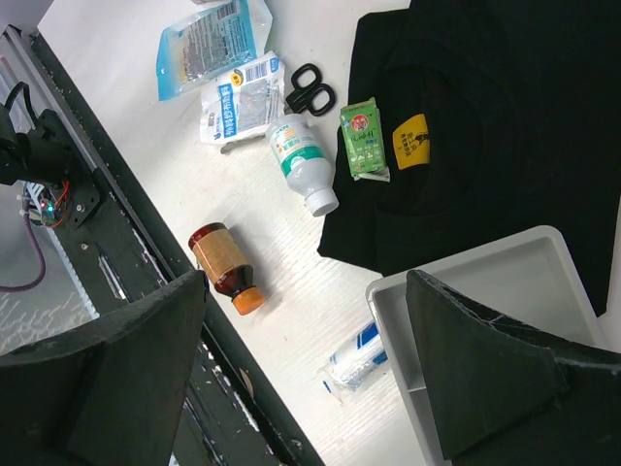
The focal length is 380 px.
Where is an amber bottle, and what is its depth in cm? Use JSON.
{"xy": [223, 261], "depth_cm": 38.5}
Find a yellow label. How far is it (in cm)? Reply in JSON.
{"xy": [410, 138], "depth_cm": 32.2}
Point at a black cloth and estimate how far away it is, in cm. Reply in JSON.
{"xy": [511, 82], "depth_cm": 30.6}
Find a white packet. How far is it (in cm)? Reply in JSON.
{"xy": [243, 101], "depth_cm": 41.7}
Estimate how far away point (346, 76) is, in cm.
39.3
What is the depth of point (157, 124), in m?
0.492
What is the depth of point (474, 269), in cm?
29.9
